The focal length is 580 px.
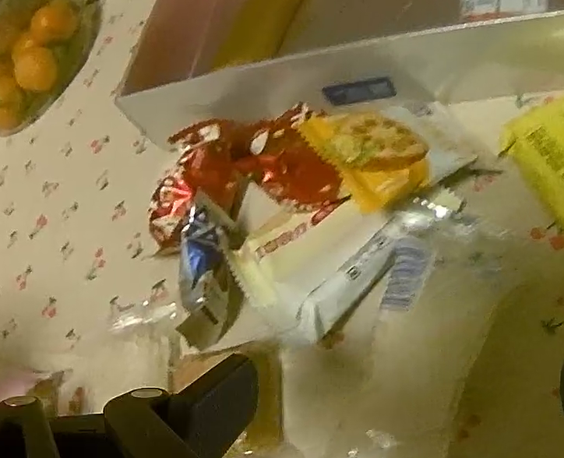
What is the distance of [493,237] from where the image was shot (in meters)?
0.198

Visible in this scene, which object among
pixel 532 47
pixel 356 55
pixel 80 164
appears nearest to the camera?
pixel 532 47

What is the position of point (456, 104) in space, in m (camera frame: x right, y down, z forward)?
(0.077, -0.057, 0.250)

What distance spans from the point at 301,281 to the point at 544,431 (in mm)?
101

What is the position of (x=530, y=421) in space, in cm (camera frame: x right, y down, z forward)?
(8.0, 6.5, 17.3)

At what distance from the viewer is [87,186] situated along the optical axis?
13.96 inches

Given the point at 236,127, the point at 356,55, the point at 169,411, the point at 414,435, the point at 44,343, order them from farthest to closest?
the point at 44,343 > the point at 236,127 > the point at 356,55 > the point at 414,435 > the point at 169,411

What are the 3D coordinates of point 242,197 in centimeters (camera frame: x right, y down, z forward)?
(-1.9, -1.5, 27.9)

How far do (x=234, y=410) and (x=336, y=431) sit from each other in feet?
0.314

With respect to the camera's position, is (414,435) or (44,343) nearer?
(414,435)

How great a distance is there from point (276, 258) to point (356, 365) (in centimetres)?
5.1

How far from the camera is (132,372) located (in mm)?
245

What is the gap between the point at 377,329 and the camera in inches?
7.83

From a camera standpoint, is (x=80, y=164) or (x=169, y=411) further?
(x=80, y=164)

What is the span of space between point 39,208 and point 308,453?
0.260 meters

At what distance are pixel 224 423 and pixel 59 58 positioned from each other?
1.291ft

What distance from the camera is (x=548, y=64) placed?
8.53 inches

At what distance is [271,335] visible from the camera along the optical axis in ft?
0.774

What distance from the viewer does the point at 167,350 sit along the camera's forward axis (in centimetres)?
25.1

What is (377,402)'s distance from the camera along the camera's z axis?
190 millimetres

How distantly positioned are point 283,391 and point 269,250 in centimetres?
5.5

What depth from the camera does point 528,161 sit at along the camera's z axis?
7.98 inches

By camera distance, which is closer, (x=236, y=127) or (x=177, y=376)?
(x=177, y=376)
